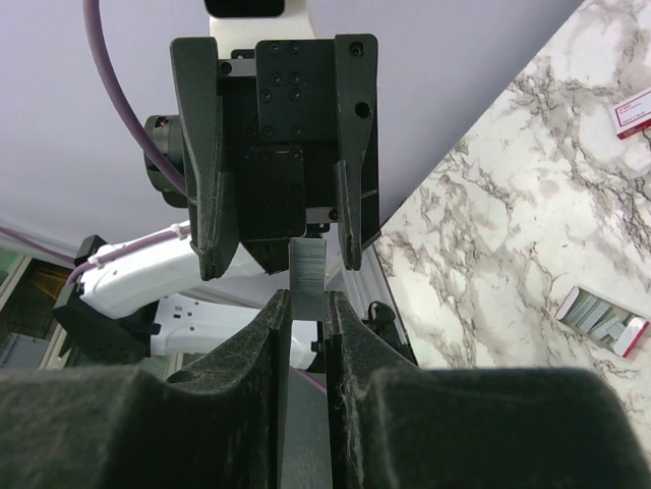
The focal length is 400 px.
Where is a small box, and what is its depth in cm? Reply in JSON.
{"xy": [613, 326], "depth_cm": 36.2}
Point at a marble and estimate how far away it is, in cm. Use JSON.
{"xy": [534, 209], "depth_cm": 48.5}
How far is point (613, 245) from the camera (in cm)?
39.5
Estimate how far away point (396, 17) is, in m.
0.555
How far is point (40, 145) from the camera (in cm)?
61.0
